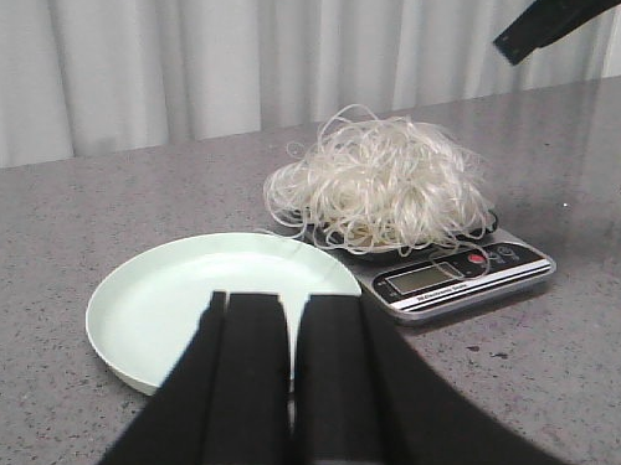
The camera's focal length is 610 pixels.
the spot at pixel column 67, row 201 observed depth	23.9 in
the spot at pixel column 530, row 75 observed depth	39.9 in
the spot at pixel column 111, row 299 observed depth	16.9 in
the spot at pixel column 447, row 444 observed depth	2.8 in
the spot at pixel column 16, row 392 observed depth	14.4 in
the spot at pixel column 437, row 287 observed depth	17.1 in
